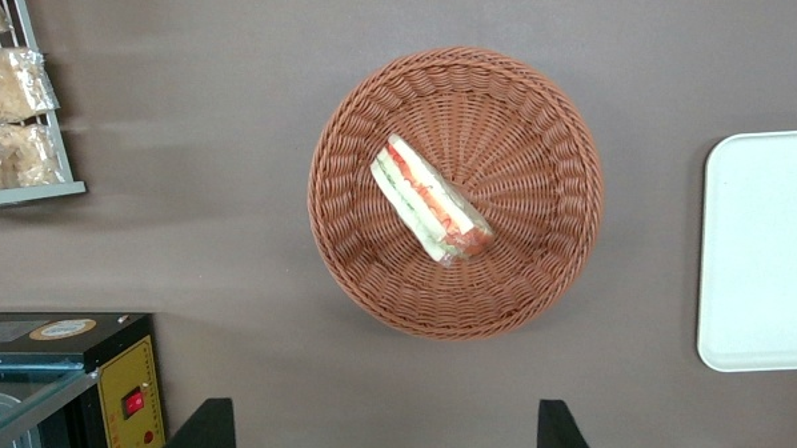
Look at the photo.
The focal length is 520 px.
> Gust hitting the basket @ [532, 130] on its outward-facing side: would it move left or right in the photo?
A. right B. left
B. left
> If someone accidentally deleted half the image and the part of the basket @ [532, 130] survived, which half went, right or left?
A. right B. left
B. left
